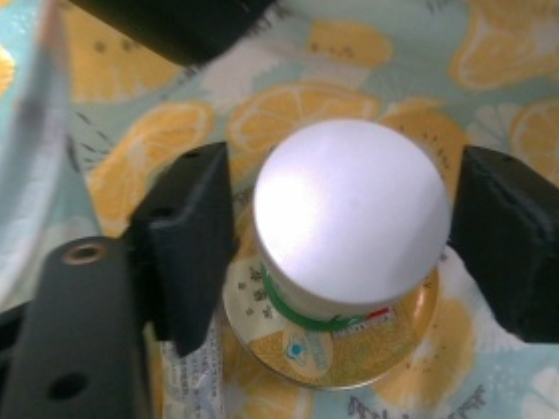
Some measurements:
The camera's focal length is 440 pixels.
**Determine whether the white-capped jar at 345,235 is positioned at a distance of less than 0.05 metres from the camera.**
No.

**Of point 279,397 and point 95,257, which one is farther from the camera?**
Point 279,397.

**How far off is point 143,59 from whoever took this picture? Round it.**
Roughly 0.19 metres.

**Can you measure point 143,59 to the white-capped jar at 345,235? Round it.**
Roughly 0.15 metres.

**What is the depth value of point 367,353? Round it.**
Roughly 0.13 metres.

